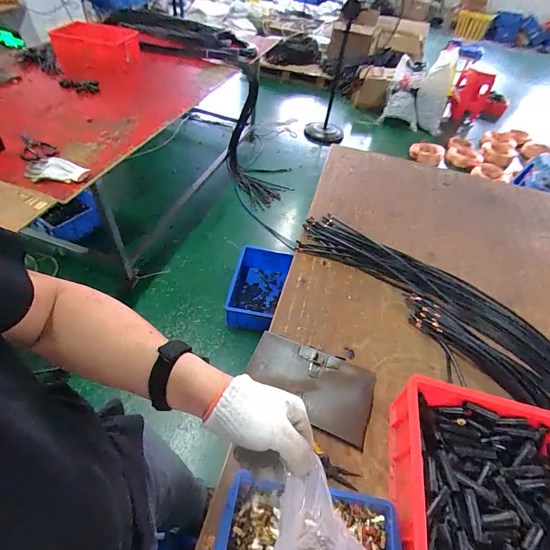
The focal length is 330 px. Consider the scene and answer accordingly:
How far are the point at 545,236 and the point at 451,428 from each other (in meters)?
1.05

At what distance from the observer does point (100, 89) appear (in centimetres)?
172.3

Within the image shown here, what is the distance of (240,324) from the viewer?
1830 mm

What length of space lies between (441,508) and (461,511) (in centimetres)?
3.1

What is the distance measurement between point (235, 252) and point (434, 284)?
1276mm

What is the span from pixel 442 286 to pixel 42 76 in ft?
7.14

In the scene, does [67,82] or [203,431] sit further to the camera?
[67,82]

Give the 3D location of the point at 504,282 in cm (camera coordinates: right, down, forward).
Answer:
(78.8, 2.5, 111.5)

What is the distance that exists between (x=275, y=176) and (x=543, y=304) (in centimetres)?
214.5

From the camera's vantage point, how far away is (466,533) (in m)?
0.51

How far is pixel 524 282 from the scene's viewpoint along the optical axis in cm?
111.1

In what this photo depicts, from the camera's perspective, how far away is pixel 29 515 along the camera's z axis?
246 millimetres

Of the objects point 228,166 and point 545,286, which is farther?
point 228,166

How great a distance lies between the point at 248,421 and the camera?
323 millimetres

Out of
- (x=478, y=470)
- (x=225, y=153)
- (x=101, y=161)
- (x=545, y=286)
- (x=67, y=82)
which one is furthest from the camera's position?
(x=225, y=153)

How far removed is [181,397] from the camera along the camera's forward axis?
36.3 cm

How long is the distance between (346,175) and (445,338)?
83.7 centimetres

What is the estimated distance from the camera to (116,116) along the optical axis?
1.66m

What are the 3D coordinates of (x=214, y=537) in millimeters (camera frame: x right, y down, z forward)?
(-110, 477, 592)

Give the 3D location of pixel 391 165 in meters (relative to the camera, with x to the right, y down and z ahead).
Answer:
(0.519, -0.487, 1.443)

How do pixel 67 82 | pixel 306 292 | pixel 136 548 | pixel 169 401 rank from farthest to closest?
pixel 67 82 > pixel 306 292 > pixel 136 548 > pixel 169 401

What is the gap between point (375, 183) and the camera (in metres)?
1.40
